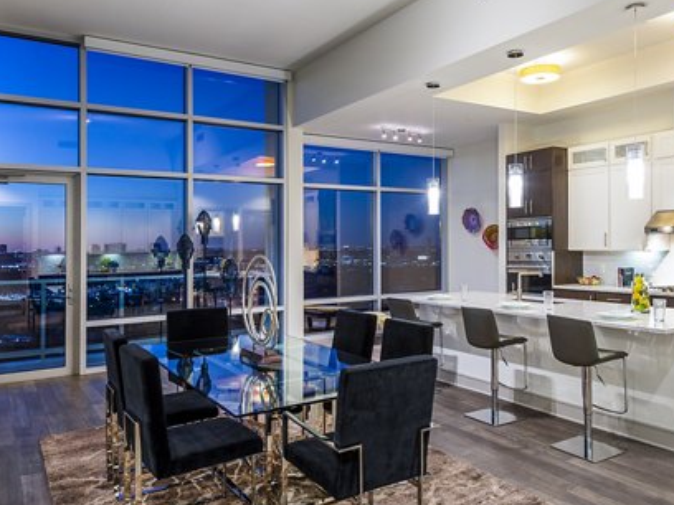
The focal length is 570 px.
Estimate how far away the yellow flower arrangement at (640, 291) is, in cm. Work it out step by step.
Edges: (640, 273), (640, 313)
Actual span ≈ 29.6 cm
Apparent span = 313 - 273 = 40 px
Distance = focal length * actual span / apparent span = 570 * 29.6 / 40 = 421.8 cm
